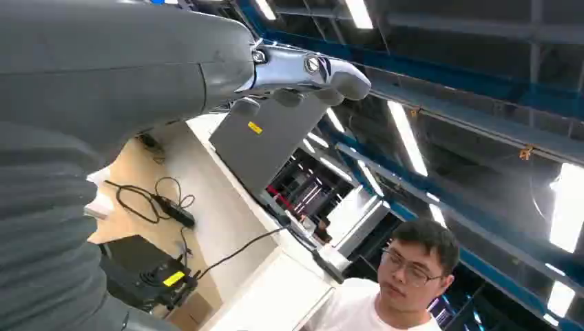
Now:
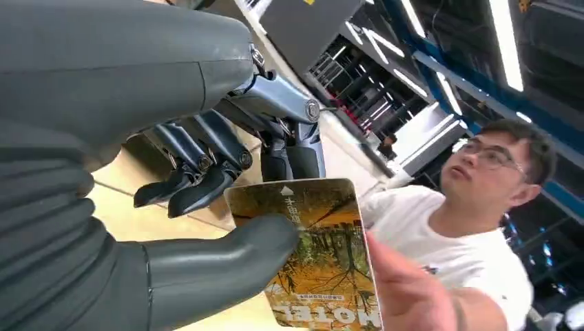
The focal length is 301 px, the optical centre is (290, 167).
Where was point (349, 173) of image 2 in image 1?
[305, 283]
